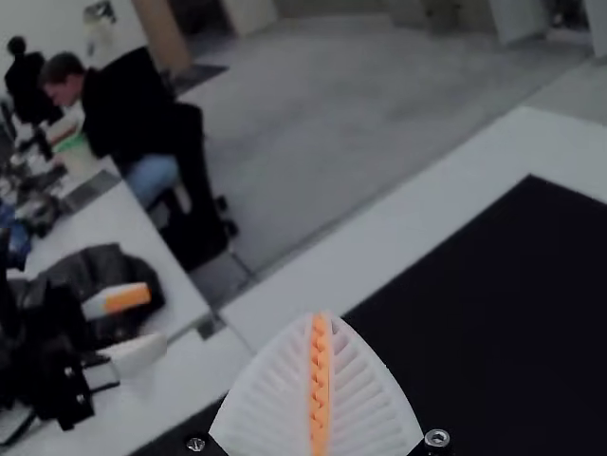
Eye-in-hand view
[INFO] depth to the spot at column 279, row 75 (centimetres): 507.4
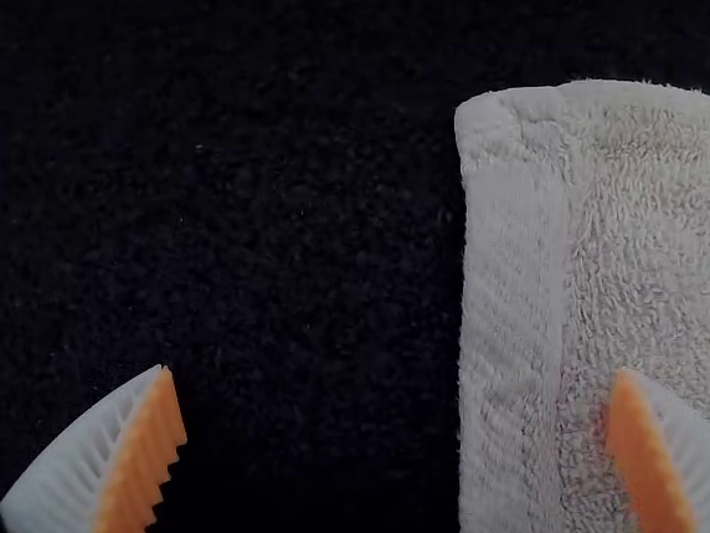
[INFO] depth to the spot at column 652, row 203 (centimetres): 12.1
